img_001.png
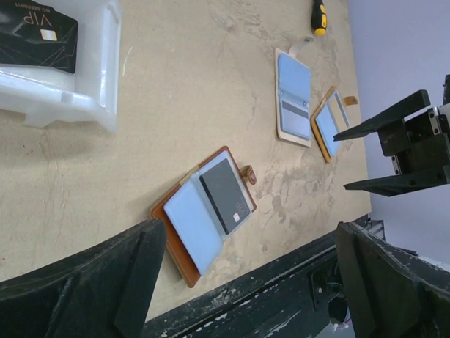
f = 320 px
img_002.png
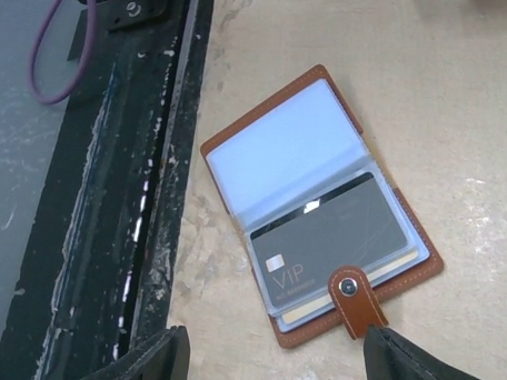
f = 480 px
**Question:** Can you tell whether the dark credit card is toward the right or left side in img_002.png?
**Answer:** right

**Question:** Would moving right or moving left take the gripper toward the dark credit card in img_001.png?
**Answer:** left

